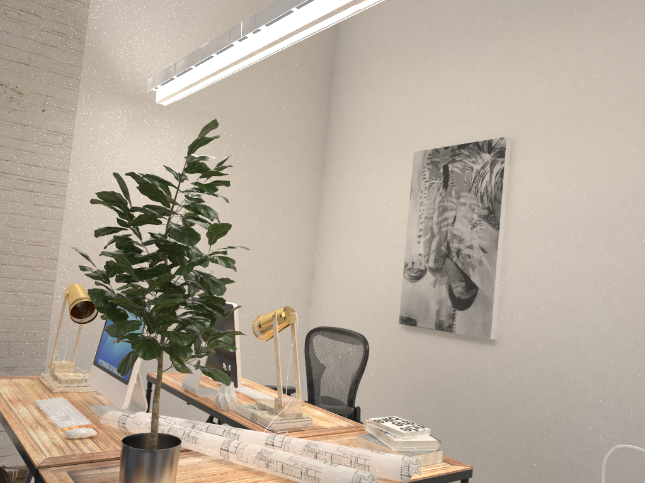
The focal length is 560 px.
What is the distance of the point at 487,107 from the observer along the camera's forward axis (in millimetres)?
3457

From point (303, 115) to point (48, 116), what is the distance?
1940mm

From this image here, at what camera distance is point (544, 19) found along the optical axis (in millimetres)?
3207

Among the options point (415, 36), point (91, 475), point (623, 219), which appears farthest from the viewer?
point (415, 36)

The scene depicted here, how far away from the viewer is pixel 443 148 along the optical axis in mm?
3639

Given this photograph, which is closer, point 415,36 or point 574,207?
point 574,207

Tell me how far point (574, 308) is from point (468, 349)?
70cm

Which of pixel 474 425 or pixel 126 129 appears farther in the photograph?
pixel 126 129

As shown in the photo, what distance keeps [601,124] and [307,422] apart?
2.10 metres

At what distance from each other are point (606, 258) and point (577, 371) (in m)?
0.59

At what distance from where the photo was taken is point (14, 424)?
2.06 meters

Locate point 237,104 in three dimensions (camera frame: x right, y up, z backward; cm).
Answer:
(-64, 110, -422)

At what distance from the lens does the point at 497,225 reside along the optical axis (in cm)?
324

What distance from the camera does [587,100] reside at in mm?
2949

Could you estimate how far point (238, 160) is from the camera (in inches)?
166

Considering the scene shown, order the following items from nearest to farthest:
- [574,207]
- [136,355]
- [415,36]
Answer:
[136,355] → [574,207] → [415,36]

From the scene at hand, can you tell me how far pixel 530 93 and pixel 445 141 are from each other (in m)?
0.64

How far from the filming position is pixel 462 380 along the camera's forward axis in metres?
3.38

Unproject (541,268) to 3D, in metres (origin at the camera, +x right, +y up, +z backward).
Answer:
(1.20, -0.10, -3.05)

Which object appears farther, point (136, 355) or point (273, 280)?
point (273, 280)

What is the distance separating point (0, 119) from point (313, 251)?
243 centimetres

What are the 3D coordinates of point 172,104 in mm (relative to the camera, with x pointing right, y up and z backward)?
(-1050, 1022, -3902)

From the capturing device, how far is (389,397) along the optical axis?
3831 mm
